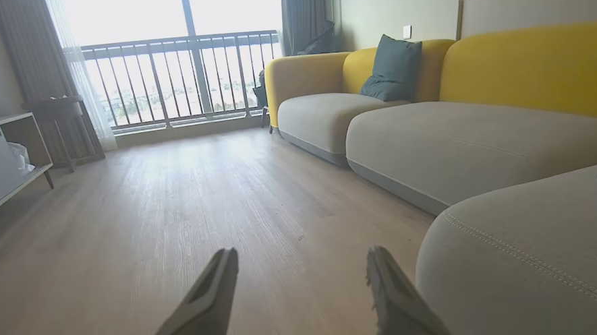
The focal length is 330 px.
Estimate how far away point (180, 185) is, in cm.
188.1
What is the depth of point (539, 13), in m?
1.424
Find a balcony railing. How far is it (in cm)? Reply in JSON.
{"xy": [168, 81], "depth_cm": 304.7}
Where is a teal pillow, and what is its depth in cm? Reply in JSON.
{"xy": [390, 86], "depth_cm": 179.0}
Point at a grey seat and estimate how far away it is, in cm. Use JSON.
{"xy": [591, 309], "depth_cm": 36.5}
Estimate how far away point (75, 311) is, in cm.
94.7
